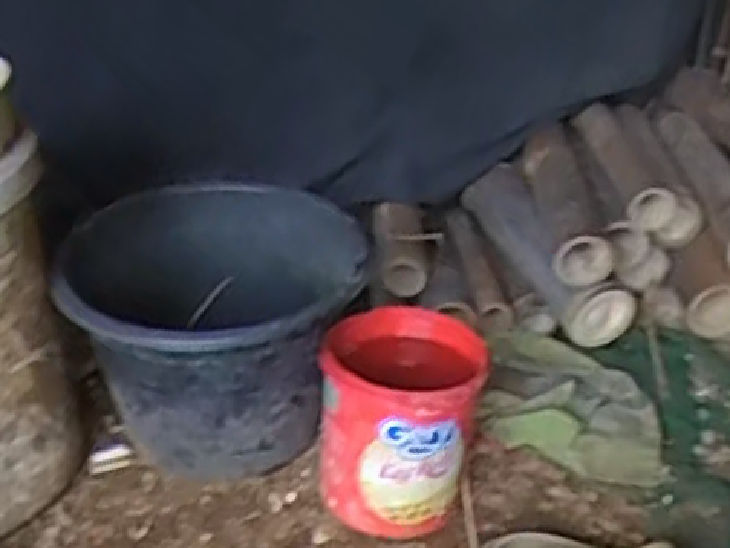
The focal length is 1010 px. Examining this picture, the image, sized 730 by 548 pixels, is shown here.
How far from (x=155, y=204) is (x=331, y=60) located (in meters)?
0.350

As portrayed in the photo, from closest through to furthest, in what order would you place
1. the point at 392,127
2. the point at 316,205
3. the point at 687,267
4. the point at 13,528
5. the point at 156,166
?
the point at 13,528 → the point at 316,205 → the point at 687,267 → the point at 392,127 → the point at 156,166

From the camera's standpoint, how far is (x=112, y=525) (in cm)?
89.2

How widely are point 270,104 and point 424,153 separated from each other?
215mm

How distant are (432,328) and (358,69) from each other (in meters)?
0.457

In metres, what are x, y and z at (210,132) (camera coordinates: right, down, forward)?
(-0.210, -0.192, 1.371)

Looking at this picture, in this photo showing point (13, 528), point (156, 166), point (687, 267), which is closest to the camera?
point (13, 528)

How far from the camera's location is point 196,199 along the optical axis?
0.994 meters

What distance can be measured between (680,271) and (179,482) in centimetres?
59.5

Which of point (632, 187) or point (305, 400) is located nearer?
point (305, 400)

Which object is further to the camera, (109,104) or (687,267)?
(109,104)

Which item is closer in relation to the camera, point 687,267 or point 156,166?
point 687,267

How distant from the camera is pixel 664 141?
127.0 centimetres

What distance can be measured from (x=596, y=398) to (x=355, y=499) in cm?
30.0

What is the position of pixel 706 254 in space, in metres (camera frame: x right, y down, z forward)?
(0.373, -0.021, 1.120)

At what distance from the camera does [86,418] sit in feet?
3.275

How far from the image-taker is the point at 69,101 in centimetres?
139.2

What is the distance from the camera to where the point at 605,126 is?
1.222 m

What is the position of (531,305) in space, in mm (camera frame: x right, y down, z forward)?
(186, 35, 1138)

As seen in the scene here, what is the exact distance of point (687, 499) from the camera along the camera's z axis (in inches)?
37.13

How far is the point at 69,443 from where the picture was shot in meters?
0.924

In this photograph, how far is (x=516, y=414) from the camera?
3.341 ft

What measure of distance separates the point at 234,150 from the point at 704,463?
729 mm
